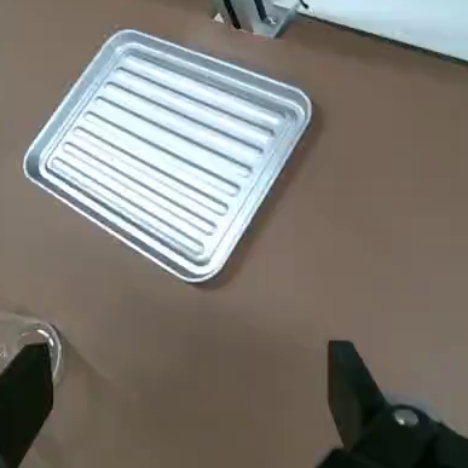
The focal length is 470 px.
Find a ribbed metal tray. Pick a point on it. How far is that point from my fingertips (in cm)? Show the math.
Where the fingertips would meet: at (193, 343), depth ≈ 15.6 cm
Ribbed metal tray: at (167, 144), depth ≈ 46.4 cm
Forward = object depth - fingertip depth = 46.4 - 15.6 = 30.8 cm
Right of the fingertips ≈ -4.3 cm
Down from the fingertips ≈ -8.9 cm
Total distance = sqrt(forward^2 + right^2 + down^2) = sqrt(30.8^2 + (-4.3)^2 + (-8.9)^2) = 32.3 cm
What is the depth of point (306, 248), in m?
0.384
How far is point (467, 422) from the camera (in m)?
0.306
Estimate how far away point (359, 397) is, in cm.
10.7
